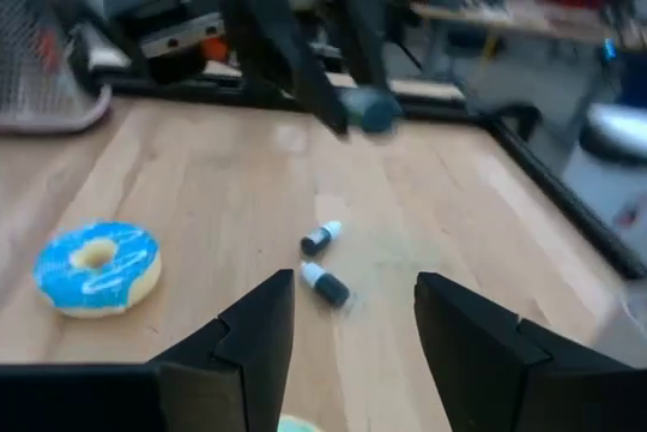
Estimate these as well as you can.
**In the image from the wrist camera, what shift lines the gripper up on the white-capped marker at (x=328, y=287) (cm)? Use signs: + is left and up.**
0.1, -10.0

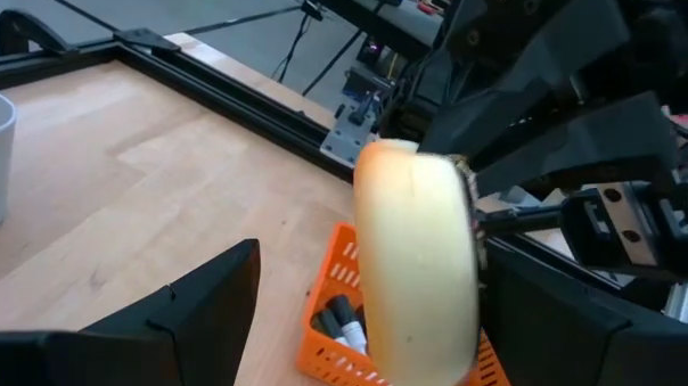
**In the image from the wrist camera, what shift lines the gripper up on the orange basket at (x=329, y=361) (cm)? Count left and up as positive.**
0.8, -12.4

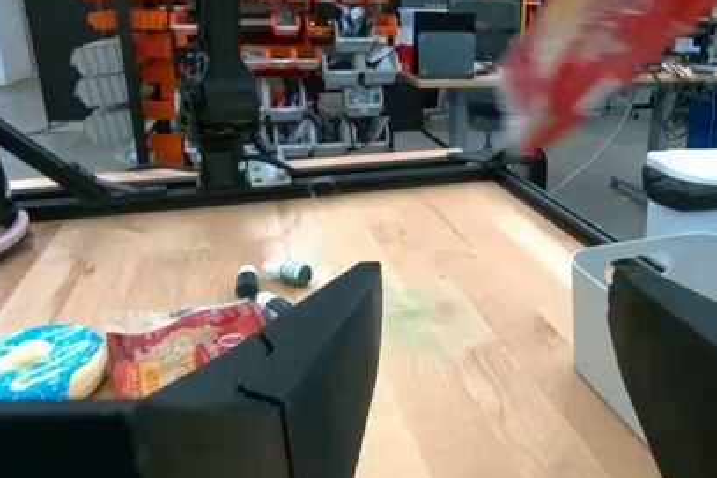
**In the image from the wrist camera, what shift lines the gripper up on the donut (cm)? Positive means left and up.**
25.4, -16.7

